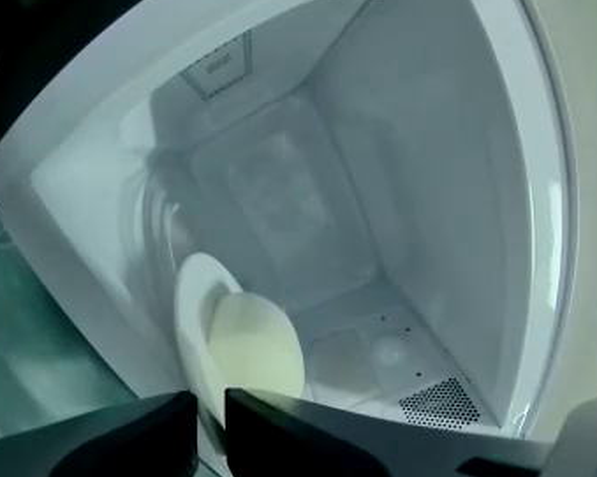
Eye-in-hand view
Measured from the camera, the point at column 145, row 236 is 13.1 cm away.
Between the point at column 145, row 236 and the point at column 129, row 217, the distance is 1.4 cm.
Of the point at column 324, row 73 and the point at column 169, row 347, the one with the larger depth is the point at column 324, row 73.
